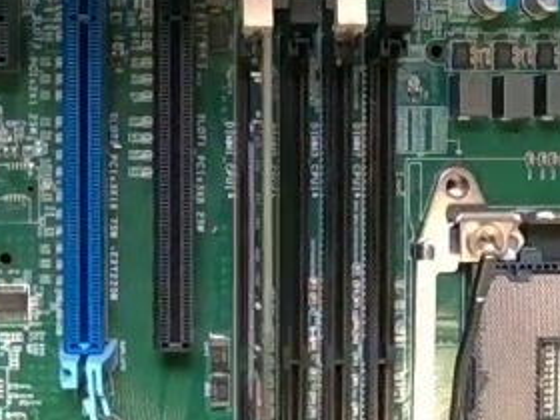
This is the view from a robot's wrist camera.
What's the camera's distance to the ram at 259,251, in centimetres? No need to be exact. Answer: 19 cm.
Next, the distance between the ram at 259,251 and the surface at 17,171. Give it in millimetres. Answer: 60 mm.
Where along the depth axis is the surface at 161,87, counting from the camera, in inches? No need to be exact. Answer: 7 in.
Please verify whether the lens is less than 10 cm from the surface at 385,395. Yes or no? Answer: No.
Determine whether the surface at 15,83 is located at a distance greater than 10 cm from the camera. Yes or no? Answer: Yes.
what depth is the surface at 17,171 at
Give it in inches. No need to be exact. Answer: 7 in.
